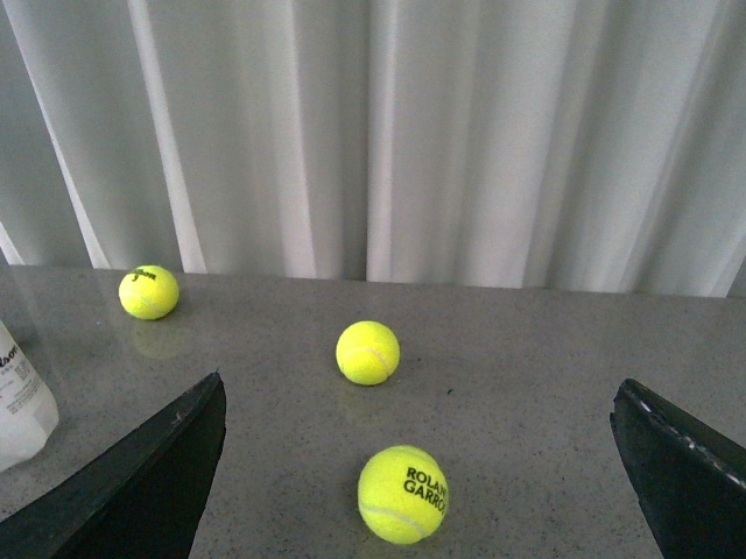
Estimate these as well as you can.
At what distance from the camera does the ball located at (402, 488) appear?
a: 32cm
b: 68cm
a
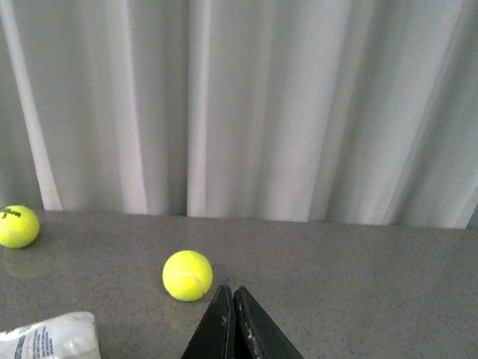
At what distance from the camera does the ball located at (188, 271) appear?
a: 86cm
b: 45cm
b
